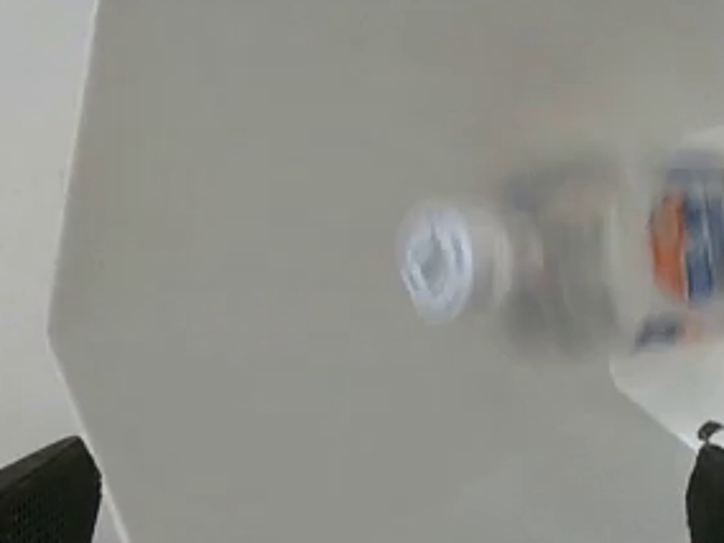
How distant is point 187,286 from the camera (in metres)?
0.27

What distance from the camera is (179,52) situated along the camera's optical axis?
253 millimetres

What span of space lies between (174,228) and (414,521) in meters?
0.11

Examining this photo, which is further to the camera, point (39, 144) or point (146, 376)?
point (39, 144)

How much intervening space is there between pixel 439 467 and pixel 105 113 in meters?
0.16

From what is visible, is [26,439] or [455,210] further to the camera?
[26,439]

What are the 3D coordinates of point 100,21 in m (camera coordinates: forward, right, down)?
(0.235, -0.059, -0.056)

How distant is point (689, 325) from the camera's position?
17.02 inches

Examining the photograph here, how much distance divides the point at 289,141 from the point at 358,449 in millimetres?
93

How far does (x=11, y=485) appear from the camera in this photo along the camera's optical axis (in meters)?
0.12

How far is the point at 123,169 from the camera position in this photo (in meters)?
0.25

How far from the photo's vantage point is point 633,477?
1.230 ft

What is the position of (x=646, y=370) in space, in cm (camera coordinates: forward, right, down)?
(44.7, 13.0, 4.5)

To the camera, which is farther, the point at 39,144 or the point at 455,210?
the point at 39,144

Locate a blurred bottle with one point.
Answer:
(585, 256)

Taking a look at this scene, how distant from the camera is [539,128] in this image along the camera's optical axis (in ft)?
1.27

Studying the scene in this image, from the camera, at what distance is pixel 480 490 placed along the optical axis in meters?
0.33

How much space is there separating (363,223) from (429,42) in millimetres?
60
